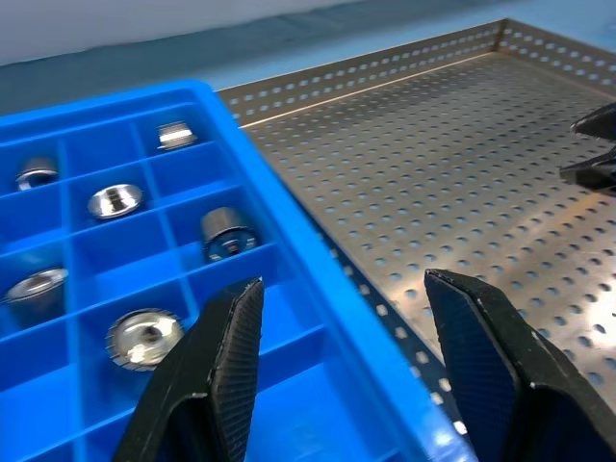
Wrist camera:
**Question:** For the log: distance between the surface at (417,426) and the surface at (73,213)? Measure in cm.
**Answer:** About 22.6 cm

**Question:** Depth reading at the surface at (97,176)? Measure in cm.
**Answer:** About 24.6 cm

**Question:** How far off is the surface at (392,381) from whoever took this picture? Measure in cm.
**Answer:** About 13.2 cm

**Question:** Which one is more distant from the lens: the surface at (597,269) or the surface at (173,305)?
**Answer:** The surface at (597,269)

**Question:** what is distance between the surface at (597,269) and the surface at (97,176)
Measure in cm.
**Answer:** About 33.5 cm

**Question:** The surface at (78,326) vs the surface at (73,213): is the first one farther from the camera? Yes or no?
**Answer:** No

